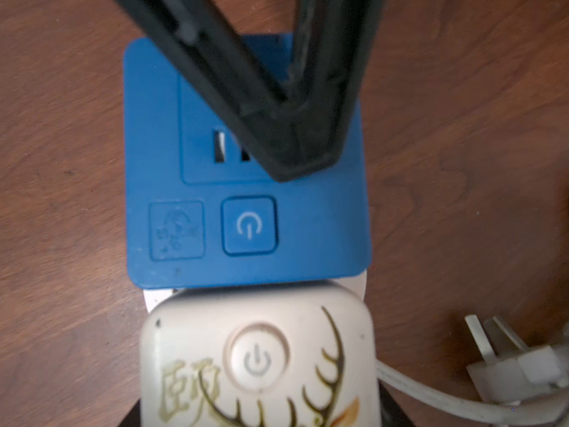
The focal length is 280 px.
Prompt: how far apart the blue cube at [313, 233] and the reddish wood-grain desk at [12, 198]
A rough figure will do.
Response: 6 inches

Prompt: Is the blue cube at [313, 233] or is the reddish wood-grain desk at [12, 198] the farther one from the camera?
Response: the reddish wood-grain desk

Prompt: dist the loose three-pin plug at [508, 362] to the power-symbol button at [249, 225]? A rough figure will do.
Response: 6 inches

